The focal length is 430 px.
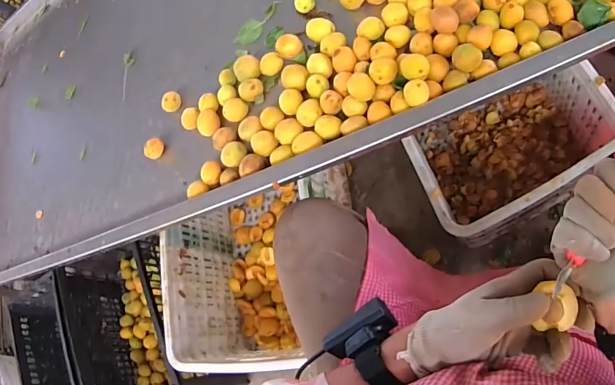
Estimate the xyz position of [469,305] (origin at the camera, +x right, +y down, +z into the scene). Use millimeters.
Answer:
(127, 92, 314)

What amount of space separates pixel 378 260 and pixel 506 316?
29.0cm

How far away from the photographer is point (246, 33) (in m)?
0.738

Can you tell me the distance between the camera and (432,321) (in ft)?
1.116

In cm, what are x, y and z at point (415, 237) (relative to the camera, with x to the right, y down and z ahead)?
(24.2, 10.6, 94.3)

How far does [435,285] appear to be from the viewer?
0.659 metres

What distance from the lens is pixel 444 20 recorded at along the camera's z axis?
0.525 m

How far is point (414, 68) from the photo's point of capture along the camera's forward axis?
52.2 cm

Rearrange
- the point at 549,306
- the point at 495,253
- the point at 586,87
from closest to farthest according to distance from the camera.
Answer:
the point at 549,306
the point at 586,87
the point at 495,253

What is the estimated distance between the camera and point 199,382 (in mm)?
834

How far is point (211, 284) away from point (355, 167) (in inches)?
17.28

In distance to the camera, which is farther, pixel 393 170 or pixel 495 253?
pixel 393 170

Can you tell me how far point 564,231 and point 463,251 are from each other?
1.967ft

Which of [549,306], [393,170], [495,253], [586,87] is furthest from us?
[393,170]

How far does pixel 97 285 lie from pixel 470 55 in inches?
45.22

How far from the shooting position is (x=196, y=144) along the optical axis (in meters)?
0.722

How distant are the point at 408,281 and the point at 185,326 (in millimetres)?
498

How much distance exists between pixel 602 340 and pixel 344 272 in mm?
322

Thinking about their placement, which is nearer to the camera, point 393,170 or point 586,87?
point 586,87

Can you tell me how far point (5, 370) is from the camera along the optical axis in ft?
3.330

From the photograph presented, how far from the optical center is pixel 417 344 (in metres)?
0.339

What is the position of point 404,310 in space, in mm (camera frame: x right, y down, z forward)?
(127, 157, 541)

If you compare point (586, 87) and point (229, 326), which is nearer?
point (586, 87)
